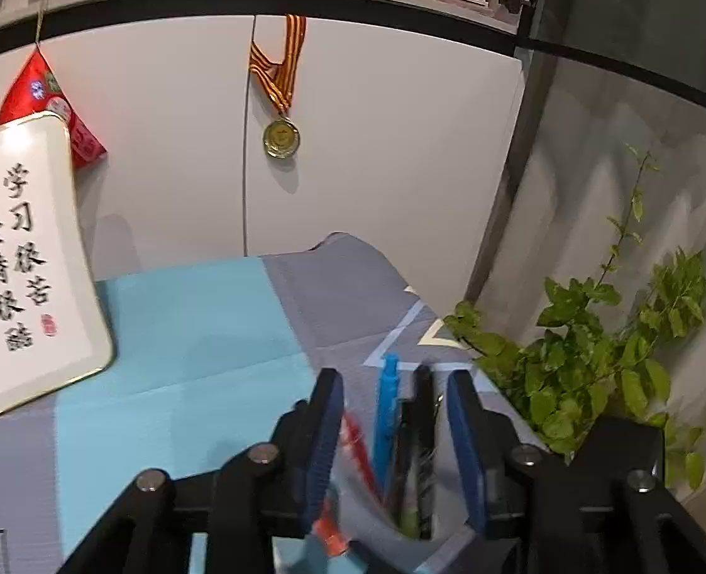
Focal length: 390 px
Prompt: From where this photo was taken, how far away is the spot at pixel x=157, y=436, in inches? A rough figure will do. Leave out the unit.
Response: 10

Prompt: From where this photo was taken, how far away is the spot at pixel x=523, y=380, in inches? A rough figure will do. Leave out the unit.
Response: 20

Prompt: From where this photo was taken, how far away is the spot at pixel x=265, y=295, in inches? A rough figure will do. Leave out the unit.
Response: 17

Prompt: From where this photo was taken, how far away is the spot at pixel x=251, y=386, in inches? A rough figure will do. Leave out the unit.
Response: 13

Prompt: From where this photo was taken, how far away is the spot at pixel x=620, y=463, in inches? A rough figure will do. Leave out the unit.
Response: 4

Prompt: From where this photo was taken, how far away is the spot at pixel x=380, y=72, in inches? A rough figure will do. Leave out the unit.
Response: 22

